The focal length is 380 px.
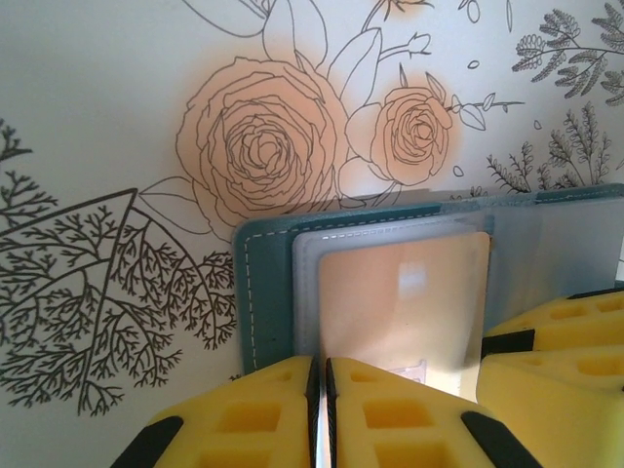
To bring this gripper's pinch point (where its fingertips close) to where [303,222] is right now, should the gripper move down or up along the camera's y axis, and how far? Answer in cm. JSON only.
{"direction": "up", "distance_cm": 3.7}

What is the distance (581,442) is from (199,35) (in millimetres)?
115

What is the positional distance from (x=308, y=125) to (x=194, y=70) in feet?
0.09

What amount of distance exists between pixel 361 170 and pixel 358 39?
0.100 ft

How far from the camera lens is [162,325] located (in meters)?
0.08

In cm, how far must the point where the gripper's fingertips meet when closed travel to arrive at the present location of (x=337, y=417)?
3.1

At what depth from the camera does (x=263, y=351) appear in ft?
0.30

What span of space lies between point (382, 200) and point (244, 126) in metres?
0.04

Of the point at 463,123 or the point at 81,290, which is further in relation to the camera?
the point at 463,123

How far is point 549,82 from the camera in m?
0.12

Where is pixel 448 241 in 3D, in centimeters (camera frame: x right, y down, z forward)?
(3.6, 0.2, 10.2)

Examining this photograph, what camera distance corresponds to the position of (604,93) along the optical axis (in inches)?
5.43

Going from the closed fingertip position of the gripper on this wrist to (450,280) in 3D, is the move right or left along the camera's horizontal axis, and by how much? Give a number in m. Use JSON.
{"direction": "right", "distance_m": 0.036}

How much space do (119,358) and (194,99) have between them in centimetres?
5.6

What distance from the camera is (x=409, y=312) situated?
101 millimetres

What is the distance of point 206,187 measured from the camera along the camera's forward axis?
80mm

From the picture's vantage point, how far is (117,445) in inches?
3.26

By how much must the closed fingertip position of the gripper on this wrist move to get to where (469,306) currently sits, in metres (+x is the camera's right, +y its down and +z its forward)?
(0.043, -0.013, 0.017)

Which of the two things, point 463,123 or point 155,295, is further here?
point 463,123

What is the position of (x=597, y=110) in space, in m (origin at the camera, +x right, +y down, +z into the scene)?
(0.104, -0.046, 0.138)

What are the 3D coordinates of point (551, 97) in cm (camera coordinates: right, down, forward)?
(7.8, -4.5, 12.5)

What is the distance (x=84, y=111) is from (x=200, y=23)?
0.090ft

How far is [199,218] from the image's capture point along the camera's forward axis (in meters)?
0.08

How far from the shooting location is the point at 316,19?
8.3cm

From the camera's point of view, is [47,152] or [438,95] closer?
[47,152]
